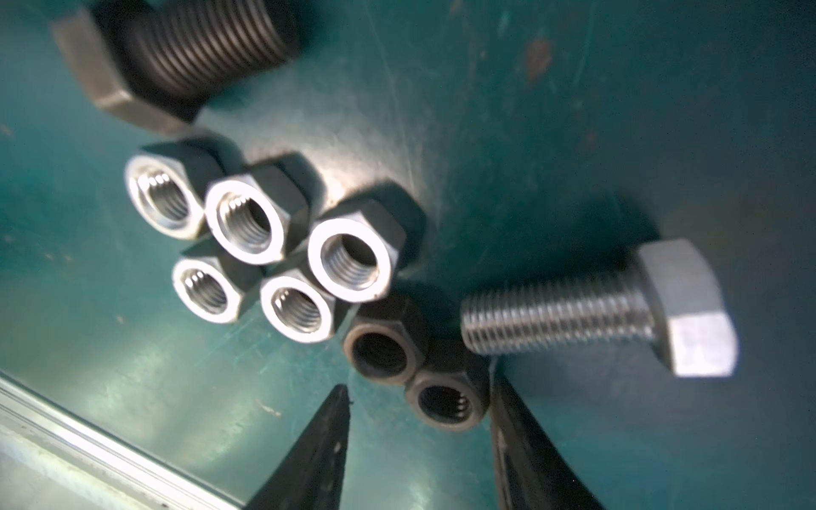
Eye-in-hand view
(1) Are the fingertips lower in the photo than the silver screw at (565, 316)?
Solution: Yes.
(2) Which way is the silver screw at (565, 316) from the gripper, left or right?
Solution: My answer: right.
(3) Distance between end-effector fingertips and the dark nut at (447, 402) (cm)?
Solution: Approximately 1.1 centimeters.
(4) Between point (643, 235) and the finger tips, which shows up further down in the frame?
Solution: In the frame, the finger tips appear further down.
